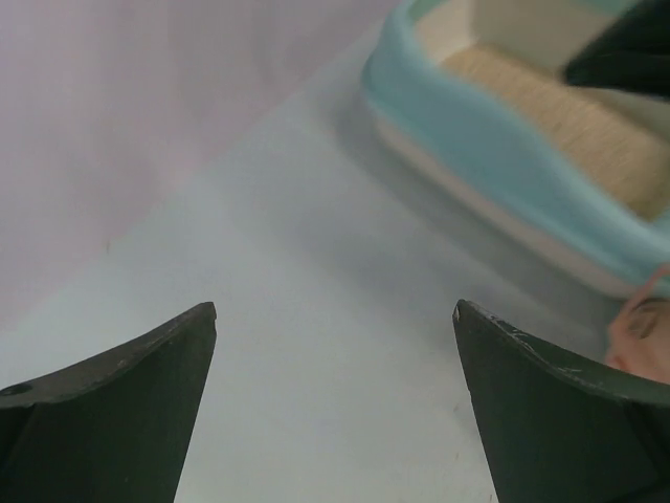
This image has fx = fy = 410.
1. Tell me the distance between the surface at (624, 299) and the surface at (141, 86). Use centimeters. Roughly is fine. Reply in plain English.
The surface at (624, 299) and the surface at (141, 86) sit about 57 centimetres from each other.
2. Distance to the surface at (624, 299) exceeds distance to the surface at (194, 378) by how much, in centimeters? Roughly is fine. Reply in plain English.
The difference in camera distance, the surface at (624, 299) minus the surface at (194, 378), is 31 centimetres.
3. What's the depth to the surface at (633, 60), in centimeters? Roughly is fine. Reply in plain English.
The distance between the camera and the surface at (633, 60) comes out to 21 centimetres.
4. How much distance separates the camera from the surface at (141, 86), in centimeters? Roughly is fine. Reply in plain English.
From where the picture was taken, the surface at (141, 86) is about 43 centimetres away.
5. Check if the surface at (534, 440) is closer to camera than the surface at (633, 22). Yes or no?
Yes
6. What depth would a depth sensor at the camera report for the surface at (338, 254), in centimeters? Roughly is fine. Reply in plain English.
The surface at (338, 254) has a depth from the camera of 50 centimetres.
